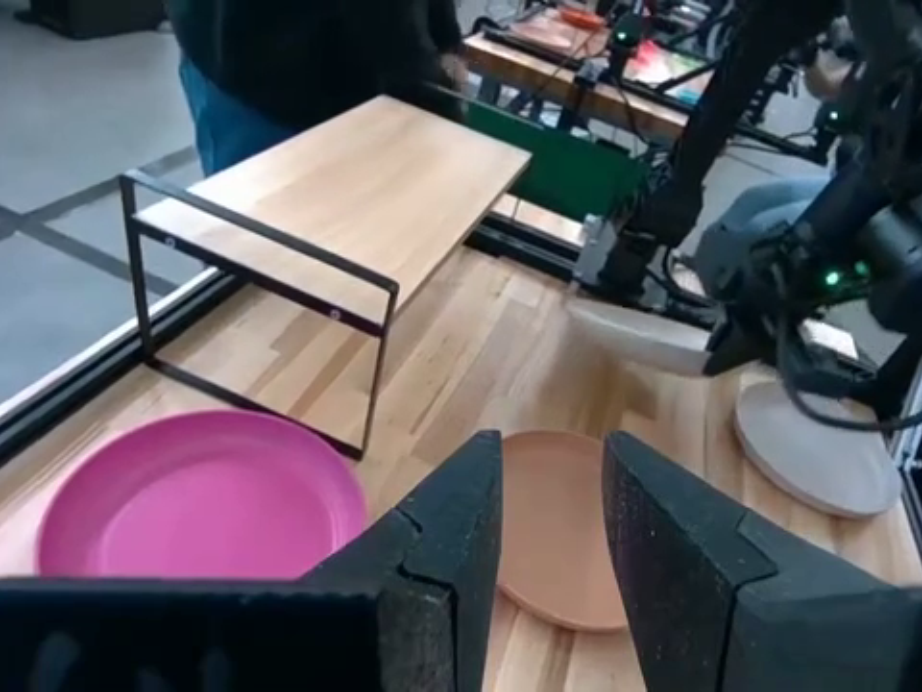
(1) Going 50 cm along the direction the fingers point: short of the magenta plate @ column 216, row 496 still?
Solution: No
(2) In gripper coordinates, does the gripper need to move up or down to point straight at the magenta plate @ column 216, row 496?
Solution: Down
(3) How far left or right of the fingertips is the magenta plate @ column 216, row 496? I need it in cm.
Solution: Left by 21.8 cm
